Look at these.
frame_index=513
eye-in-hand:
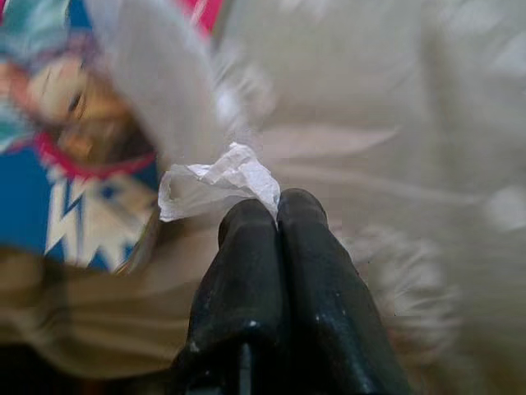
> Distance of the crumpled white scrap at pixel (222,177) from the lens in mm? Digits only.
115
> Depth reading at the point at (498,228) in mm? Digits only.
163
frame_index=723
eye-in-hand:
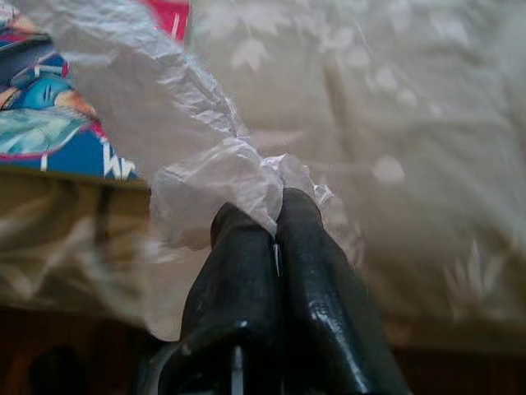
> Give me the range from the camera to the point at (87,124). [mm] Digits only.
212
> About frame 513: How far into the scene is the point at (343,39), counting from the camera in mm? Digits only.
163
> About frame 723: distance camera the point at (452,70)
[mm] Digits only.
265
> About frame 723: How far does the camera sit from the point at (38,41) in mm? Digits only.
228
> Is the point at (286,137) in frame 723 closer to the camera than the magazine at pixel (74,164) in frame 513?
no
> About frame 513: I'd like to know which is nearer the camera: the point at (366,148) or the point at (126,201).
point at (126,201)
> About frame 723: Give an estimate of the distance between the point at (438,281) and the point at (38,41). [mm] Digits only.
328
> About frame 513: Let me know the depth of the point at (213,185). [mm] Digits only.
116
